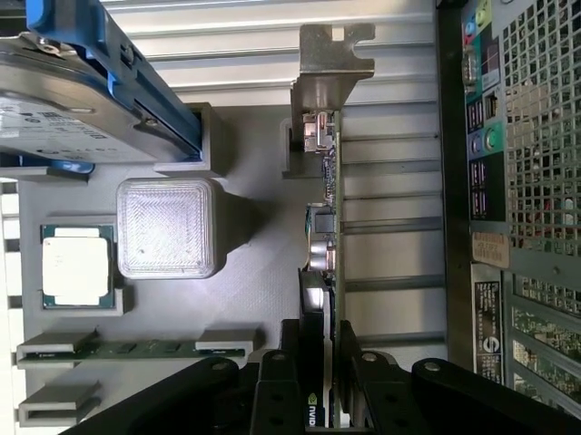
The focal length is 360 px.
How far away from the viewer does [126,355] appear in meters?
0.221

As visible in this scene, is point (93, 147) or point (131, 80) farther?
point (93, 147)

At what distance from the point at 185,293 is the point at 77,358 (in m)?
0.073

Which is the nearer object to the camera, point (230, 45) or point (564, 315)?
point (564, 315)

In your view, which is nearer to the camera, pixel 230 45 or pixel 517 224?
pixel 517 224

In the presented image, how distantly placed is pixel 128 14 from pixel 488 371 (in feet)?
1.099

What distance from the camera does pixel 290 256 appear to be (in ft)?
0.780

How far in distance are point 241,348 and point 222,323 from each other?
0.028 metres

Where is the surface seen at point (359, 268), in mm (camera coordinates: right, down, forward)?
(46, 32, 243)

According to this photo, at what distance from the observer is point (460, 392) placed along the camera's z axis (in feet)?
0.304

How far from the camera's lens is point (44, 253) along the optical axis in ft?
0.733

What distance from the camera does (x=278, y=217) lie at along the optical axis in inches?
9.32

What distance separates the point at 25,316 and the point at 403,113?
0.952ft

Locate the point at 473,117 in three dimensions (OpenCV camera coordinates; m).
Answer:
(0.108, -0.061, 0.210)

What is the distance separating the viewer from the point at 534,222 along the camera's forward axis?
163 millimetres

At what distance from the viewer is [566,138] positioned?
0.464ft

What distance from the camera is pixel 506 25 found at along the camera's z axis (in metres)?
0.176

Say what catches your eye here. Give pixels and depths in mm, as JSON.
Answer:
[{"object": "grey tray", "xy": [264, 300], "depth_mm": 239}, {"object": "graphics card", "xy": [324, 227], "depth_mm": 154}, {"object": "metal bracket", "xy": [335, 54], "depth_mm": 120}]
